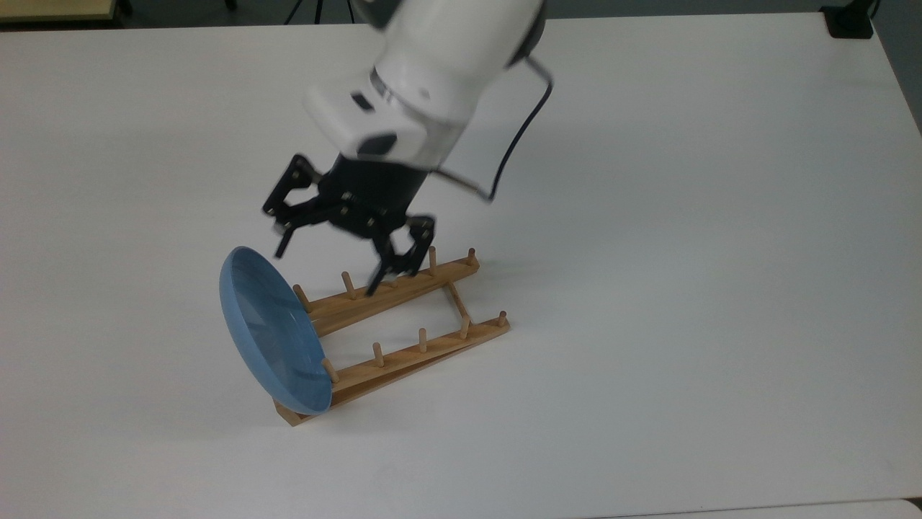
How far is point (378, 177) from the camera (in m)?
0.518
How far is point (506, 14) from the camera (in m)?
0.439
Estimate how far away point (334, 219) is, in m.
0.572
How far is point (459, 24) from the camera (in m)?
0.439
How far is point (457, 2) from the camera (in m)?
0.433
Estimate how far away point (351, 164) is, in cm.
52.2
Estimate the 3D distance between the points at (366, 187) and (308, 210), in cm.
7.5
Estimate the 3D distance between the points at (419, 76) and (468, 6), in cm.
6.1
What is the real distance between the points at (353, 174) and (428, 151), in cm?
6.8
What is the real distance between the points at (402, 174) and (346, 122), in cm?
8.0
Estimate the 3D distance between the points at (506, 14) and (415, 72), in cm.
7.6
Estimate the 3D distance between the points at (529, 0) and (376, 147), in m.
0.149
